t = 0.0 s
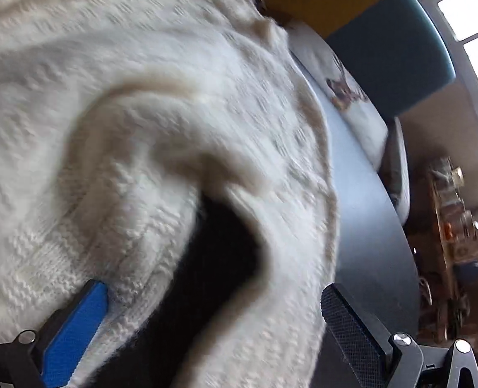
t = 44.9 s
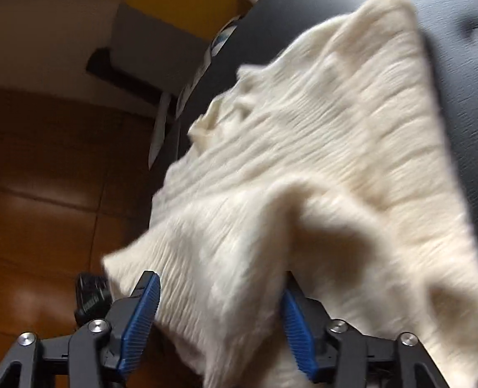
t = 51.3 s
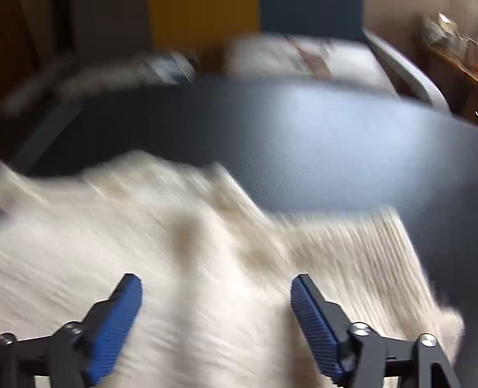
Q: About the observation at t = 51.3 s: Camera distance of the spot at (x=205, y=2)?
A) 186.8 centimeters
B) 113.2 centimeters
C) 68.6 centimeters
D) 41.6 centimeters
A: C
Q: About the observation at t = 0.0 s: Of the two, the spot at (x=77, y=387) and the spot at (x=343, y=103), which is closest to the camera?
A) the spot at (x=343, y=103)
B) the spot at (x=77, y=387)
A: B
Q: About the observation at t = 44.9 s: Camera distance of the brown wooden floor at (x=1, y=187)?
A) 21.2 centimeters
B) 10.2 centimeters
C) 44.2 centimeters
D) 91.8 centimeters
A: D
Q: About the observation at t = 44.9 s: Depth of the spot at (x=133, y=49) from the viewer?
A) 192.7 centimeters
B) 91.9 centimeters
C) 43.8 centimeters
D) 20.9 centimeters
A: B
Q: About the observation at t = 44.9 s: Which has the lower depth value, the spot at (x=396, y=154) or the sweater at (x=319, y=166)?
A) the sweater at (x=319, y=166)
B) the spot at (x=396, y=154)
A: B
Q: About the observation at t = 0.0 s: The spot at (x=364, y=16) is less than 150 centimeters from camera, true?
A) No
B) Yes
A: B
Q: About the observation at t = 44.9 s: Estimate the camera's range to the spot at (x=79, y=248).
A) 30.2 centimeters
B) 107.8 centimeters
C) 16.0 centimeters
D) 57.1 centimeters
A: B
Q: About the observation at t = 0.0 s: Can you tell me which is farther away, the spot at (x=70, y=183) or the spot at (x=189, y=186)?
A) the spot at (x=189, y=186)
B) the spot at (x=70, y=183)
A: A
